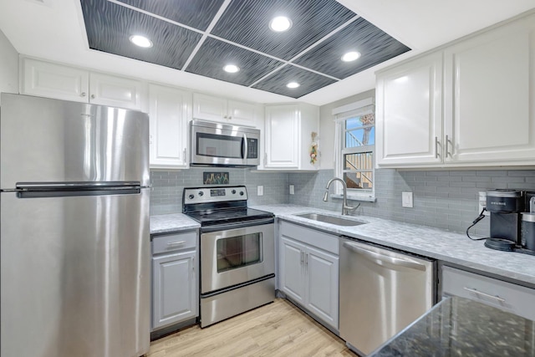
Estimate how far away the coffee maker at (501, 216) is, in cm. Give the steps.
Opposite edges: (506, 189), (502, 250)
Actual size ≈ 35.3 cm
Size in pixels = √((506 - 502)² + (250 - 189)²) = 61 px
Focal length ≈ 230 px
Distance = focal length × actual size / size in pixels = 230 × 35.3 / 61 = 133.1 cm
